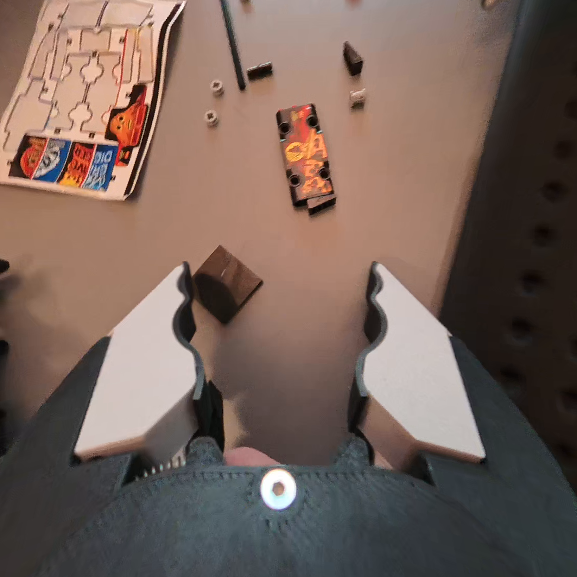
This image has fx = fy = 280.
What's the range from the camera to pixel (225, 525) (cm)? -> 4.4 cm
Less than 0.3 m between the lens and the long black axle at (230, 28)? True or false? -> true
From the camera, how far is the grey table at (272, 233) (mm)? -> 160 mm
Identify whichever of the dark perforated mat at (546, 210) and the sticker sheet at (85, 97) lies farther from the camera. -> the sticker sheet
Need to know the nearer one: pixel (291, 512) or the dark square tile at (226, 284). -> pixel (291, 512)
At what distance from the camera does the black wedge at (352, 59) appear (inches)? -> 6.4 in
